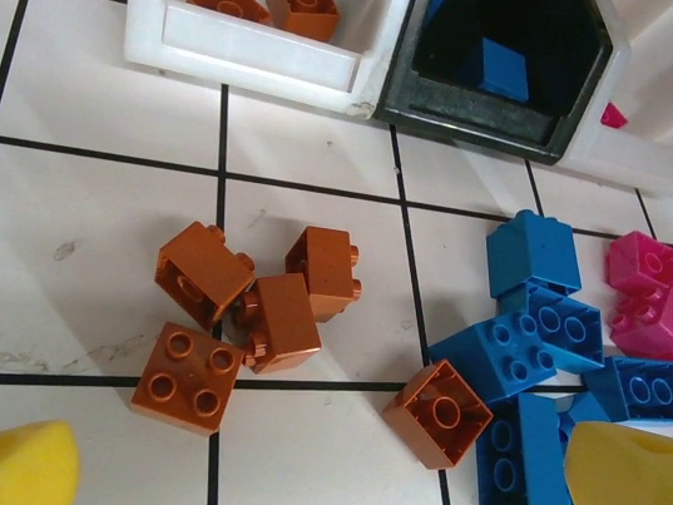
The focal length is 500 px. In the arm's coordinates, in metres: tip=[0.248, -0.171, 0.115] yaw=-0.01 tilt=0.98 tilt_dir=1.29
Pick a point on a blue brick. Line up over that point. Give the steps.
Blue brick: at (500, 357)
Where the gripper would land: (210, 478)
Gap right in the picture ≈ 0.108 m
Gap up in the picture ≈ 0.046 m
Picture right, in the arm's axes = (cos(yaw), sin(yaw)) = (cos(-0.01), sin(-0.01)) = (1.000, -0.010)
Picture up, in the arm's axes = (-sin(yaw), cos(yaw)) = (0.010, 1.000)
Move = gap right × picture right + gap up × picture up = 0.108 × (1.000, -0.010) + 0.046 × (0.010, 1.000) = (0.108, 0.045) m
New position = tip + move = (0.248, -0.171) + (0.108, 0.045) = (0.356, -0.126) m
Distance to move = √(0.108² + 0.045²) = 0.117 m
Lined up to begin with (within 0.02 m)? 0.117 ≥ 0.02, so no
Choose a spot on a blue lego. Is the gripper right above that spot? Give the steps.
Blue lego: at (520, 458)
Where the gripper would land: (210, 478)
Gap right in the picture ≈ 0.125 m
Gap up in the picture ≈ 0.009 m
Picture right, in the arm's axes = (cos(yaw), sin(yaw)) = (cos(-0.01), sin(-0.01)) = (1.000, -0.010)
Picture up, in the arm's axes = (-sin(yaw), cos(yaw)) = (0.010, 1.000)
Move = gap right × picture right + gap up × picture up = 0.125 × (1.000, -0.010) + 0.009 × (0.010, 1.000) = (0.125, 0.008) m
New position = tip + move = (0.248, -0.171) + (0.125, 0.008) = (0.373, -0.163) m
Distance to move = √(0.125² + 0.008²) = 0.125 m
Lined up (within 0.02 m)? 0.125 ≥ 0.02, so no
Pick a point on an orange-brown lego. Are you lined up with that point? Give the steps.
Orange-brown lego: at (186, 385)
Where the gripper would land: (210, 478)
Gap right in the picture ≈ -0.015 m
Gap up in the picture ≈ 0.029 m
Picture right, in the arm's axes = (cos(yaw), sin(yaw)) = (cos(-0.01), sin(-0.01)) = (1.000, -0.010)
Picture up, in the arm's axes = (-sin(yaw), cos(yaw)) = (0.010, 1.000)
Move = gap right × picture right + gap up × picture up = -0.015 × (1.000, -0.010) + 0.029 × (0.010, 1.000) = (-0.015, 0.029) m
New position = tip + move = (0.248, -0.171) + (-0.015, 0.029) = (0.233, -0.142) m
Distance to move = √((-0.015)² + 0.029²) = 0.033 m
Lined up (within 0.02 m)? 0.033 ≥ 0.02, so no
